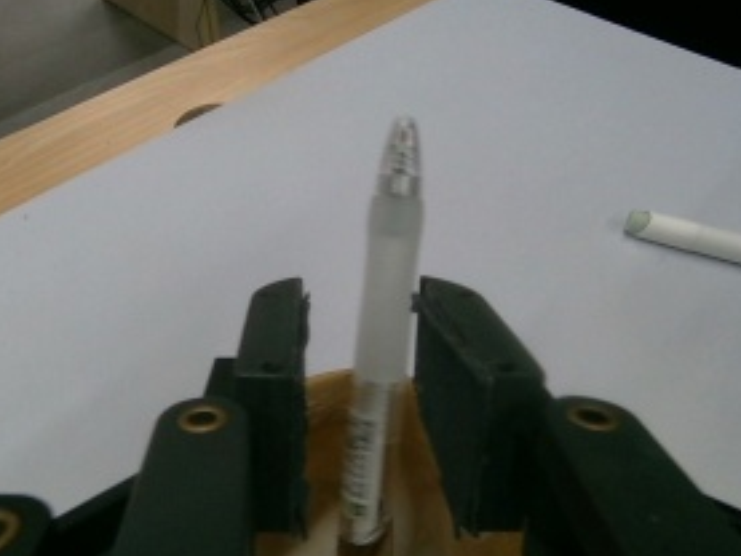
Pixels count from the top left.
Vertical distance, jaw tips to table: 99 millimetres
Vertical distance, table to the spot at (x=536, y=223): 0 millimetres
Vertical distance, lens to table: 192 millimetres
